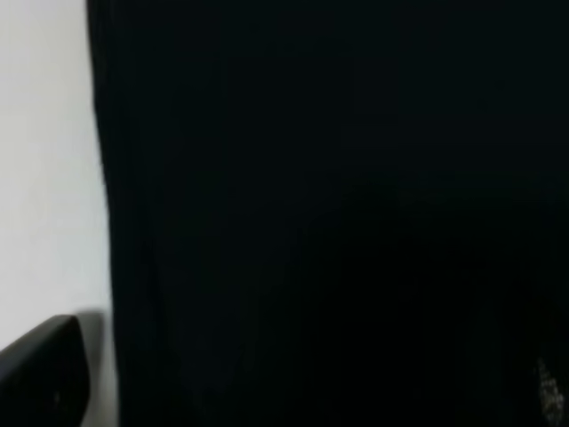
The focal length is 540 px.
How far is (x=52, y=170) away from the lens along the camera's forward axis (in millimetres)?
138

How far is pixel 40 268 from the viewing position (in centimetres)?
13.3

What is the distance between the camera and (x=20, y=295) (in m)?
0.131

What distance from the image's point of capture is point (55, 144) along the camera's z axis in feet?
0.455

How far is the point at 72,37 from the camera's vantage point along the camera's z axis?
14.5 cm

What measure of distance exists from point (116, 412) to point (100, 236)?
0.043 metres

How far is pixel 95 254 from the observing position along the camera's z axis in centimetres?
13.8

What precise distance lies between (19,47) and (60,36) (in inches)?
0.42

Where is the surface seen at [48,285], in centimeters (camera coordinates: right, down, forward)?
(-5.7, 1.8, 13.3)

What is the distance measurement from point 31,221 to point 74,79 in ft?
0.127

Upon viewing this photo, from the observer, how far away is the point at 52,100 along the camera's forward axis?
5.52 inches

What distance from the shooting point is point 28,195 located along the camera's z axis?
135 millimetres

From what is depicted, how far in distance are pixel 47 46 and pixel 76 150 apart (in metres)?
0.028

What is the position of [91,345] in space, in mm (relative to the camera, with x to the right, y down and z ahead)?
(-47, 33, 134)

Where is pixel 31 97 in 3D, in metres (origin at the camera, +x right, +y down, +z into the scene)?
(-0.064, -0.029, 0.139)

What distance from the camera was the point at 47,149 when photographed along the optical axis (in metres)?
0.138
